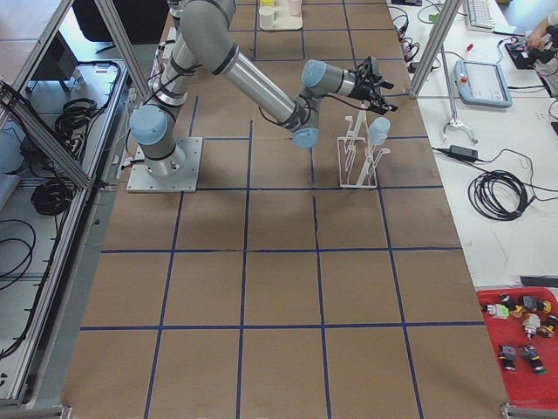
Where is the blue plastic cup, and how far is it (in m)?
(378, 130), 1.121 m
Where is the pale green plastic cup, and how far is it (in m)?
(266, 16), 1.597 m
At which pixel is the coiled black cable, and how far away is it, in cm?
(497, 195), 123.0 cm
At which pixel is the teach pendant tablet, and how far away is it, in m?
(479, 84), 1.517 m
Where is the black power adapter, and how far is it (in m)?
(455, 150), 1.335 m
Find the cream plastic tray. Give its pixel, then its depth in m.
(273, 16), 1.607 m
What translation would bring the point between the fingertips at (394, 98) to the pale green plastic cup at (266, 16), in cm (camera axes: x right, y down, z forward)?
-44.3, -58.4, 53.6
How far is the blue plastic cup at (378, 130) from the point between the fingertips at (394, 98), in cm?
11.5
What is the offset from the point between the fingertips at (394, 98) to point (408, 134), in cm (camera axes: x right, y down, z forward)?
14.2, 6.9, 23.8
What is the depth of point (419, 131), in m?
1.306
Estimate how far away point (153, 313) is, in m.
0.964
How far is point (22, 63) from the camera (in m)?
1.496
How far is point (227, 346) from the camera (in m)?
0.919
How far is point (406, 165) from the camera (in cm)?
122.4
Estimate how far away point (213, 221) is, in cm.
111.7
